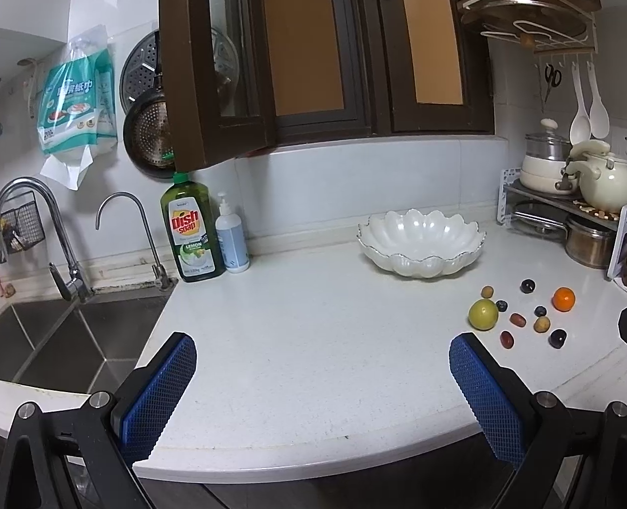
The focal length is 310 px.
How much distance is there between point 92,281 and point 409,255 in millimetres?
881

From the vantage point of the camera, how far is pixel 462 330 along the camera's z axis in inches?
16.82

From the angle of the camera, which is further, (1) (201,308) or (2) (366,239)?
(2) (366,239)

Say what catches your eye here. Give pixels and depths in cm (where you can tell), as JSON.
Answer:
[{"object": "white counter", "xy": [305, 347], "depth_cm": 44.6}, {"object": "sink", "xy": [51, 336]}]

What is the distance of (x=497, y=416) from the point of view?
0.229ft

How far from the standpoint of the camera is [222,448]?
0.290 metres

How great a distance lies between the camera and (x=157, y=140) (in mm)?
607

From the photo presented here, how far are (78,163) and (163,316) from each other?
423 mm

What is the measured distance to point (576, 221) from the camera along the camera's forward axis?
20.26 inches

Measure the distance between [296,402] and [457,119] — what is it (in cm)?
83.9

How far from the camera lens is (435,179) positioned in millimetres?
767

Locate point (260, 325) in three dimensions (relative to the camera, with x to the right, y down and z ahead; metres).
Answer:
(-0.090, 0.122, 0.509)

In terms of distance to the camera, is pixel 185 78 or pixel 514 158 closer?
pixel 185 78

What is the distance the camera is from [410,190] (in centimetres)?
77.5

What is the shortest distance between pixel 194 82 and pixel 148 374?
16.81 inches

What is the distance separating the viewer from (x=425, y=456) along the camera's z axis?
0.281 metres

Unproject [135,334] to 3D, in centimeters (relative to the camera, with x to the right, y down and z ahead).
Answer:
(-47.6, 21.7, 70.5)
